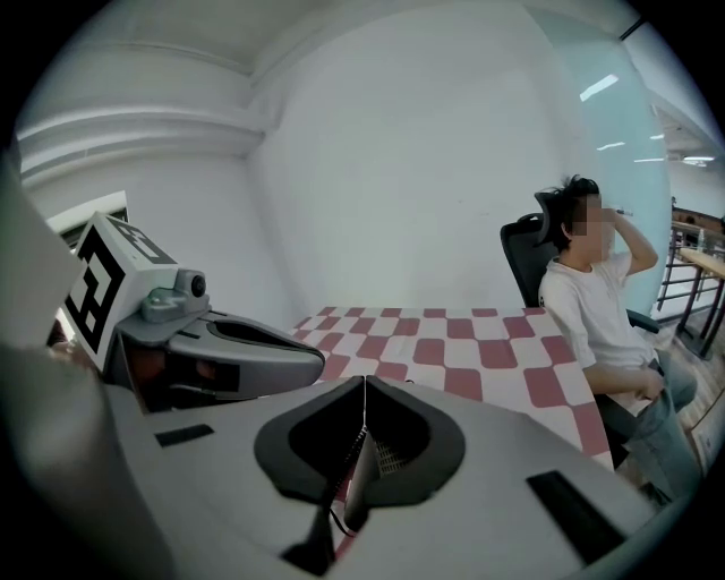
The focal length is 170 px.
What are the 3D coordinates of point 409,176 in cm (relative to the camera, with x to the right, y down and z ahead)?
(24.2, -62.1, 81.3)

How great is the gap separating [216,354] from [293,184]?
4.513 feet

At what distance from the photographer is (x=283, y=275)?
152.1 centimetres

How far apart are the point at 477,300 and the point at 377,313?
2.414 ft

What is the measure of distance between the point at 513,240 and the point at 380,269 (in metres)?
0.775

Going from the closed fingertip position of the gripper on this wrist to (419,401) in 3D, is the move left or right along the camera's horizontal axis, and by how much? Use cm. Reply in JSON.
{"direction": "right", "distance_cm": 3.2}

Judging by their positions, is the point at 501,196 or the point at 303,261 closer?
the point at 501,196

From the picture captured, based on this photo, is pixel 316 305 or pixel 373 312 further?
pixel 316 305

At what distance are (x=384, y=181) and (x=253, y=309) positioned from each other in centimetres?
137.2

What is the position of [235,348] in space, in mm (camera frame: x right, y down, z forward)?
(-78, 35, 86)

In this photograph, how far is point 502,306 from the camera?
2.862ft

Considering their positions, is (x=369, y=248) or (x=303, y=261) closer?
(x=369, y=248)

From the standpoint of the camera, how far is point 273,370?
9.4cm

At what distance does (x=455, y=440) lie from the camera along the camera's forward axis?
0.041 meters

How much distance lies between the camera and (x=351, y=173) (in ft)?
3.019

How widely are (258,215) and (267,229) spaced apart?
0.543ft

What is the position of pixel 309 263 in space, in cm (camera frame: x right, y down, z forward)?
(-44.3, -21.8, 132.9)

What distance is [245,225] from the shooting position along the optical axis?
1236 millimetres

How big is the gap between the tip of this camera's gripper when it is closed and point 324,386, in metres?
0.025

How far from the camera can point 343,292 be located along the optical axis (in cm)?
131.1

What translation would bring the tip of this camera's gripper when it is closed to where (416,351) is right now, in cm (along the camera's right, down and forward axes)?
(12.1, 8.3, 25.2)

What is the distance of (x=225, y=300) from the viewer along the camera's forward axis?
108.4 centimetres

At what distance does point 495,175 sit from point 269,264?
177.1cm

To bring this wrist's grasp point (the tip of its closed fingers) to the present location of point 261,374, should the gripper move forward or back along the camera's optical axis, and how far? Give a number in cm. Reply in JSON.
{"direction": "back", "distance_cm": 1.7}

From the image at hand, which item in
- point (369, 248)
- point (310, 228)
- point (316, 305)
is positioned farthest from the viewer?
point (316, 305)

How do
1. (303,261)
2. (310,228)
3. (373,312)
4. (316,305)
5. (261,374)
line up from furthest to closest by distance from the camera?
(316,305), (303,261), (310,228), (373,312), (261,374)

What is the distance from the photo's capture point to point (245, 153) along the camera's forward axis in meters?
1.092
